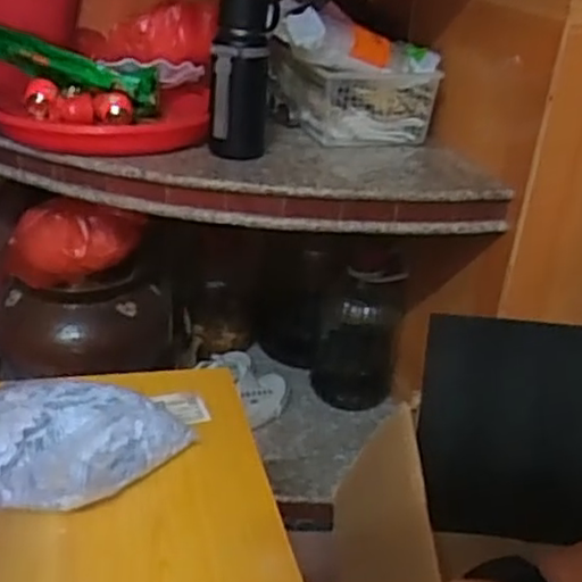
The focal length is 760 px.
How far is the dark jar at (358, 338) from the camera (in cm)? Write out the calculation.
Opposite edges: (370, 272), (347, 411)
Real span ~ 27.3 cm
Span in pixels = sqrt((370 - 347)**2 + (411 - 272)**2) = 141 px
Depth = focal length * real span / span in pixels = 760 * 27.3 / 141 = 147.1 cm
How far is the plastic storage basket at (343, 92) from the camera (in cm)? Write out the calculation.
Opposite edges: (268, 86), (432, 116)
Real span ~ 27.8 cm
Span in pixels = sqrt((432 - 268)**2 + (116 - 86)**2) = 167 px
Depth = focal length * real span / span in pixels = 760 * 27.8 / 167 = 126.5 cm
